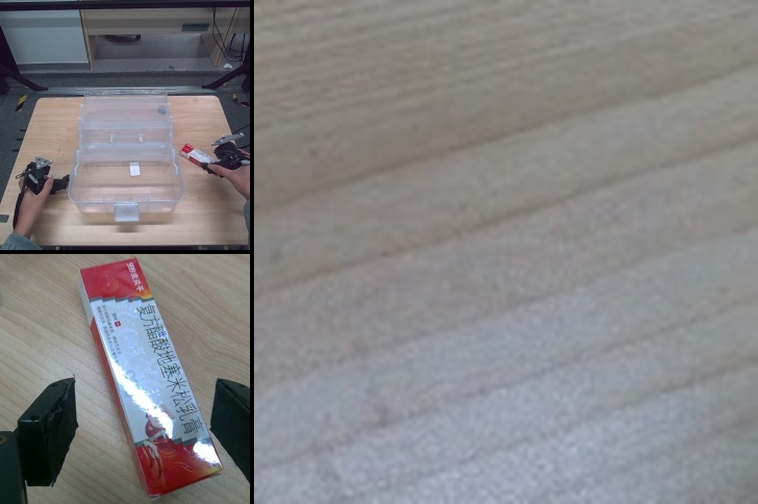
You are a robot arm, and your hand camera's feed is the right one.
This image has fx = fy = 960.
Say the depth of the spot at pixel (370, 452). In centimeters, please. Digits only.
10.0
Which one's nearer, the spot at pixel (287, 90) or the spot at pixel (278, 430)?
spot at pixel (278, 430)
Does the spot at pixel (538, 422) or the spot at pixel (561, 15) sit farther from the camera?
spot at pixel (561, 15)
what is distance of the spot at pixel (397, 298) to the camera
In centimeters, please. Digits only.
11.0
